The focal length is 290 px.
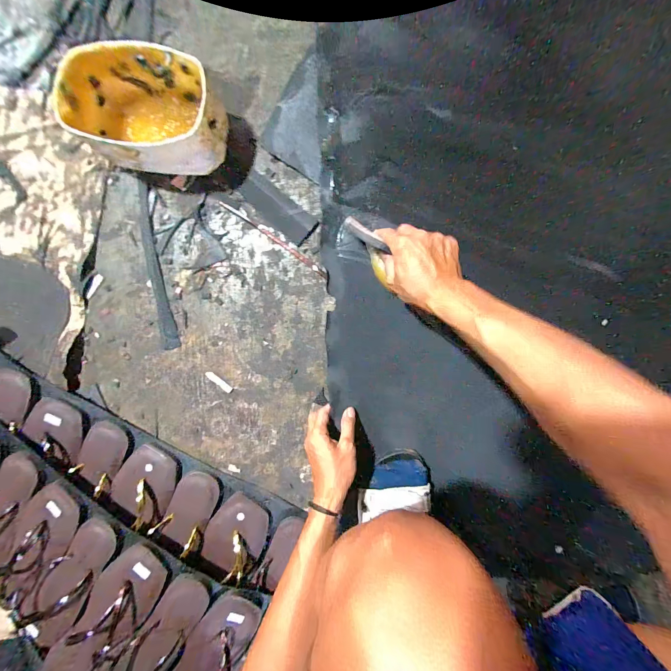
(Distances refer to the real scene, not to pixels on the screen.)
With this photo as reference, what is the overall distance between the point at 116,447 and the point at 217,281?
32.5 centimetres

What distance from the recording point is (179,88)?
414 mm

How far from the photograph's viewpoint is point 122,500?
470 millimetres

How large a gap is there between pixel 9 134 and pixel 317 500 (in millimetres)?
729

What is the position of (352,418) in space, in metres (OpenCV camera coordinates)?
(0.026, 0.125, 0.444)

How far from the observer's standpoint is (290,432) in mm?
495

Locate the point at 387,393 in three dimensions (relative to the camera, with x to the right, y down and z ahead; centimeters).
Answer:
(8.4, 9.3, 47.4)

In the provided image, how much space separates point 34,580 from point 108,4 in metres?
0.905

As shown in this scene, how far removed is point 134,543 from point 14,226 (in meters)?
0.535

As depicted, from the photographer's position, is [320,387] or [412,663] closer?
[412,663]

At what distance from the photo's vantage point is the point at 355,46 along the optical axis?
43.0 centimetres

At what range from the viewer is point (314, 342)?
1.590 ft

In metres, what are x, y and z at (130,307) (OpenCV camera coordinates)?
(-0.345, -0.046, 0.497)

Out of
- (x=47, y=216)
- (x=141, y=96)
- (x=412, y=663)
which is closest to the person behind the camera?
(x=412, y=663)

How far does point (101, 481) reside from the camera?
18.81 inches

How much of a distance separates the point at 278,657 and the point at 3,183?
0.763m

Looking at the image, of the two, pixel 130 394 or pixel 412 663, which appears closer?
pixel 412 663

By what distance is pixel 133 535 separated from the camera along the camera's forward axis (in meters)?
0.459

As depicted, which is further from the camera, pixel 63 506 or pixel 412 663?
pixel 63 506

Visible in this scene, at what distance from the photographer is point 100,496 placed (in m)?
0.472

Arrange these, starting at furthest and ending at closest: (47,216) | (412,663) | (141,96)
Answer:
1. (47,216)
2. (141,96)
3. (412,663)

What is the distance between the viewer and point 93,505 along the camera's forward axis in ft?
1.524

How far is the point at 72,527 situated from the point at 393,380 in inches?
21.59
